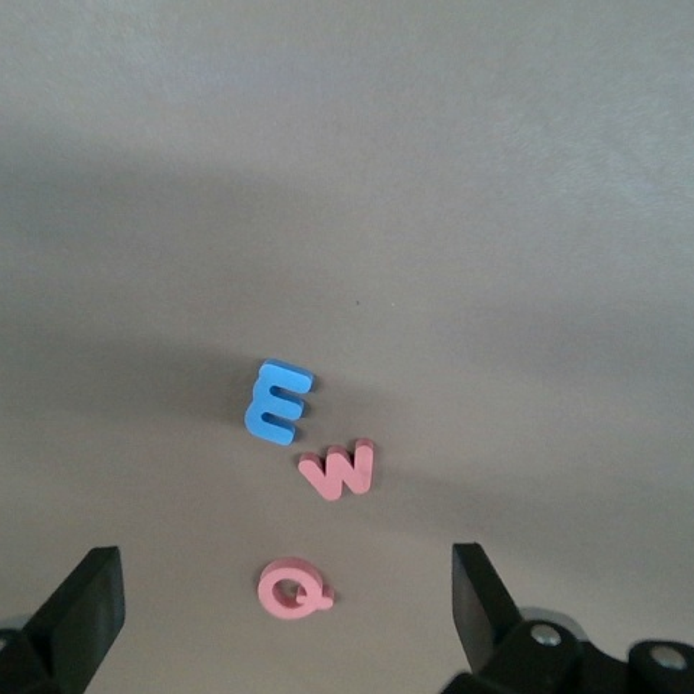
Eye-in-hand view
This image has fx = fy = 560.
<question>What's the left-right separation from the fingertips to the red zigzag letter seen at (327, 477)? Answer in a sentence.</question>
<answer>To line the gripper up with the red zigzag letter seen at (327, 477), it needs to move 13 mm to the right.</answer>
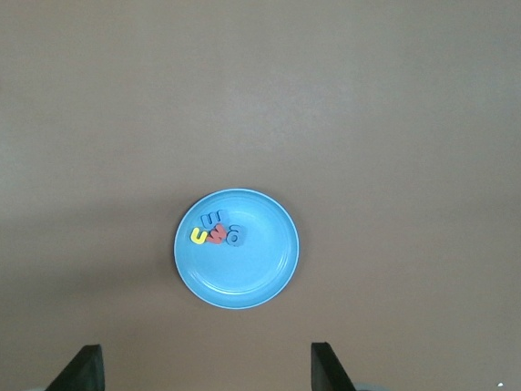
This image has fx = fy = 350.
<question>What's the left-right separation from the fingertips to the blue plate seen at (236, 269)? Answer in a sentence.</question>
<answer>To line the gripper up with the blue plate seen at (236, 269), it needs to move 23 mm to the right.</answer>
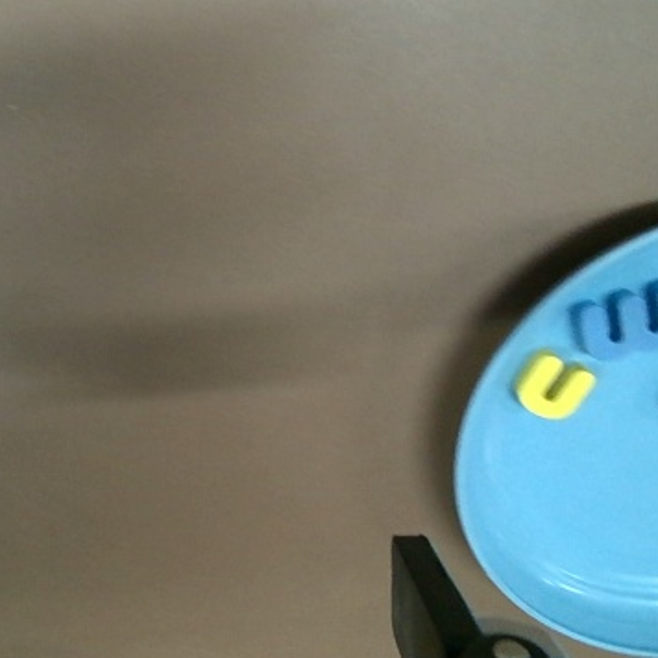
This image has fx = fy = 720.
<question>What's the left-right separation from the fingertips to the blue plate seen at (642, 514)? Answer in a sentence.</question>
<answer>To line the gripper up with the blue plate seen at (642, 514), it needs to move 184 mm to the right.</answer>
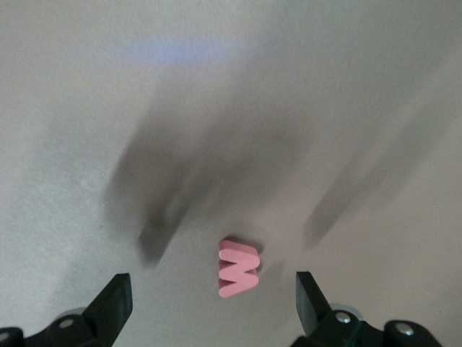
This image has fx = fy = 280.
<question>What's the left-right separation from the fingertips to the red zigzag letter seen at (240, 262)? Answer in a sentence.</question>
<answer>To line the gripper up with the red zigzag letter seen at (240, 262), it needs to move 15 mm to the right.</answer>
